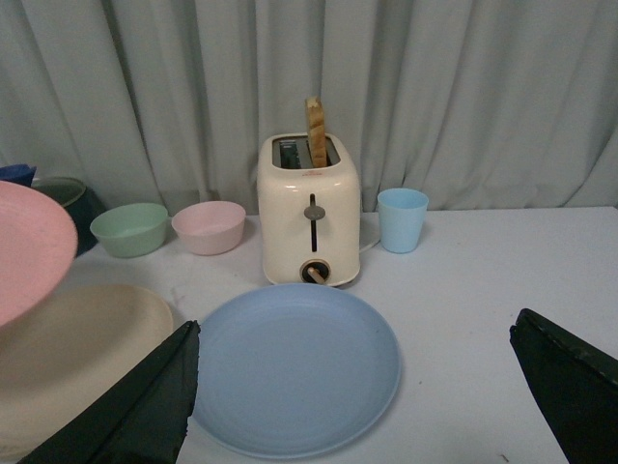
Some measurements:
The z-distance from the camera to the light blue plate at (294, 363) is 41.1 cm.
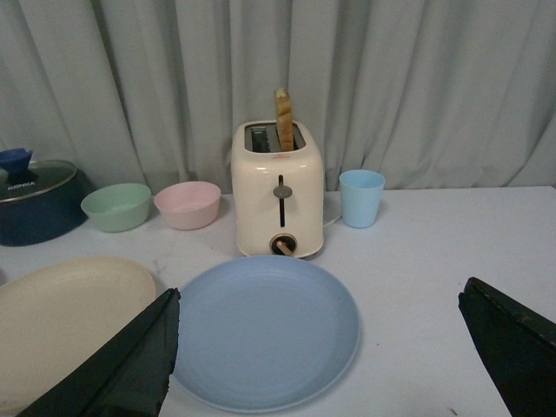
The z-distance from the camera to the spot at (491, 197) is 68.3 cm.
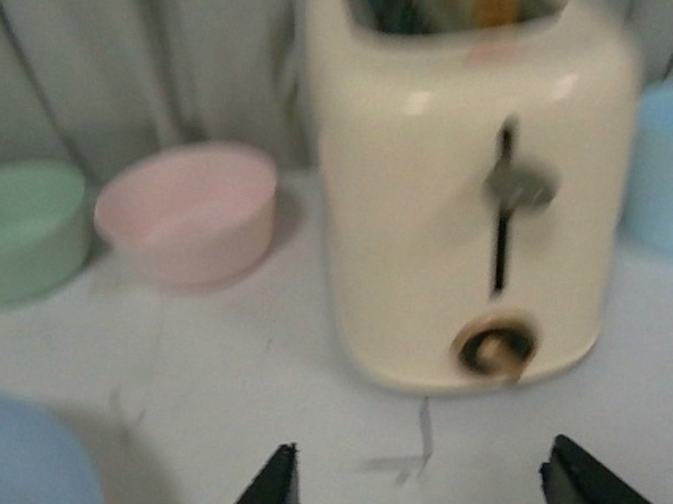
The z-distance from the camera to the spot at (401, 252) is 25.3 cm.
